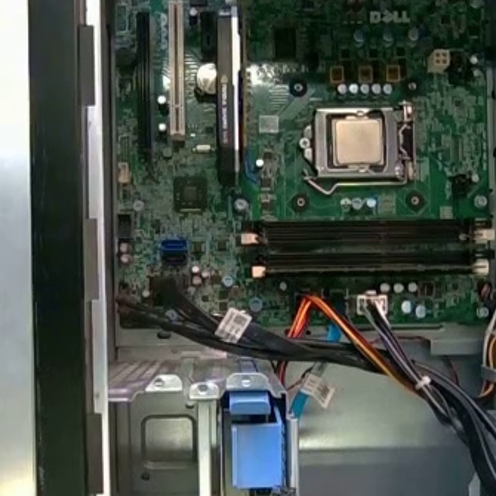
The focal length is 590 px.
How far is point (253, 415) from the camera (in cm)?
24.8
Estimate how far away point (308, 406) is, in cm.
40.2
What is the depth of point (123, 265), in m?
0.379
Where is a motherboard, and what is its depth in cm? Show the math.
Position in the image: (301, 153)
Edge pixels: (114, 139), (485, 134)
Size in the image = sqrt((485 - 114)^2 + (139 - 134)^2) = 371 px
Actual size: about 24.5 cm
Depth = focal length * actual size / size in the image = 590 * 24.5 / 371 = 39.0 cm
